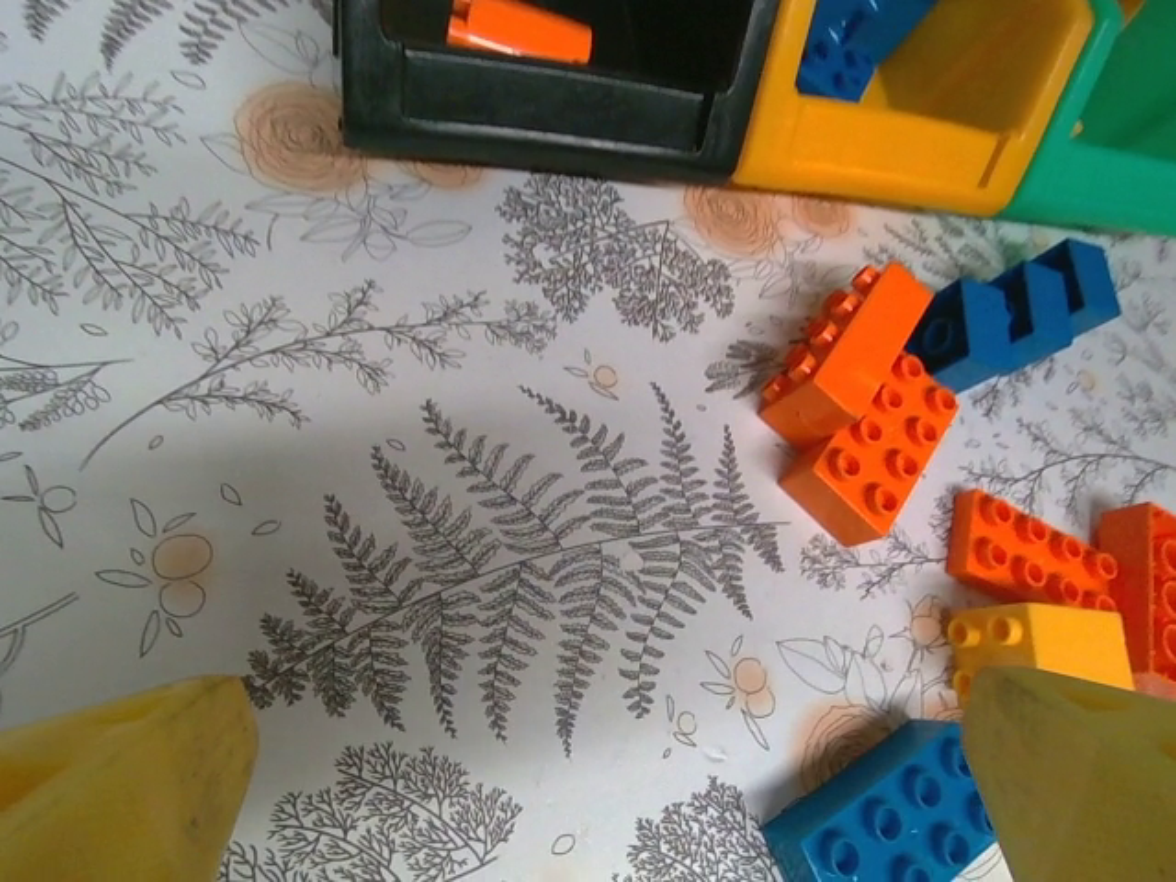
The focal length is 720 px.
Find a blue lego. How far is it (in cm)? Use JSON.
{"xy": [961, 344], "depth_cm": 24.4}
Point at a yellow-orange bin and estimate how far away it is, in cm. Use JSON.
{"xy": [945, 127], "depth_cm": 24.9}
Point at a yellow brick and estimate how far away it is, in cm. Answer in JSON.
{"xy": [1072, 642], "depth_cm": 21.4}
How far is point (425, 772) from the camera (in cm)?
17.4
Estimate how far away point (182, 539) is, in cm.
17.2
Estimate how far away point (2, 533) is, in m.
0.161
